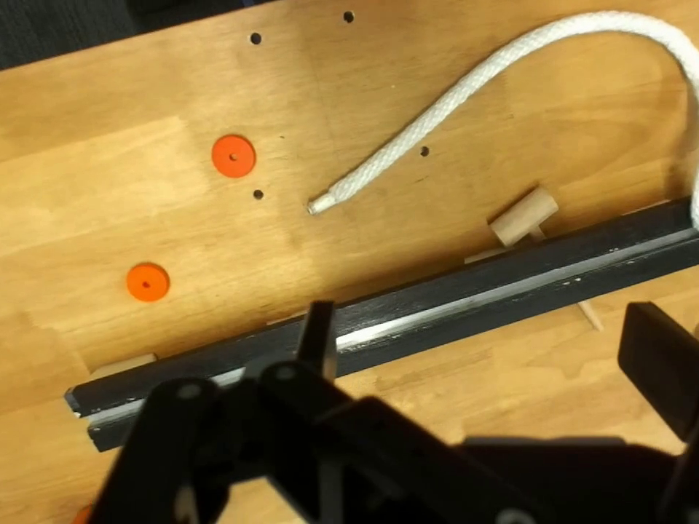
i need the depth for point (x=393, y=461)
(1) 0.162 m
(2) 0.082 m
2

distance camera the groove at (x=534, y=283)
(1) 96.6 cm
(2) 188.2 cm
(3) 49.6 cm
3

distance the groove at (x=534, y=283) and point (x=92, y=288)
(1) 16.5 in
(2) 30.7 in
1

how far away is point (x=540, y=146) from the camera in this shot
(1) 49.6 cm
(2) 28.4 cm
1

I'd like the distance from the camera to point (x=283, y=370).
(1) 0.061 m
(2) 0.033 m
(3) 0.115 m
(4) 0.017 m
3

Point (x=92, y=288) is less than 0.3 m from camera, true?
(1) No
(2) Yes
1

